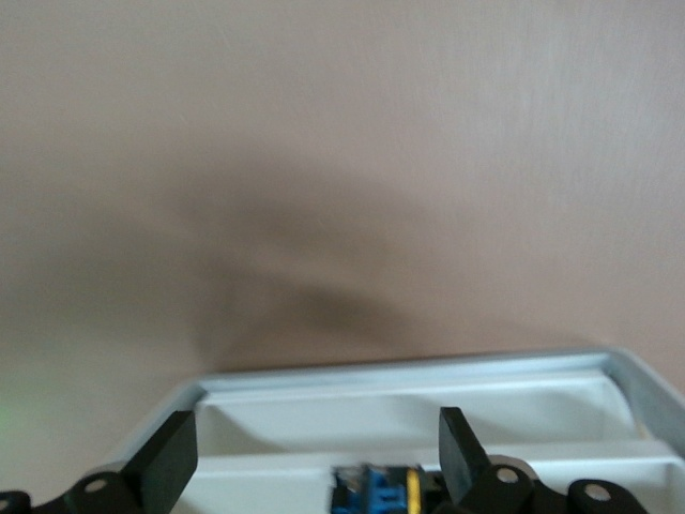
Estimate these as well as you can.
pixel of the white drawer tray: (x=407, y=375)
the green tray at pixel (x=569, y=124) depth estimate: No green tray visible
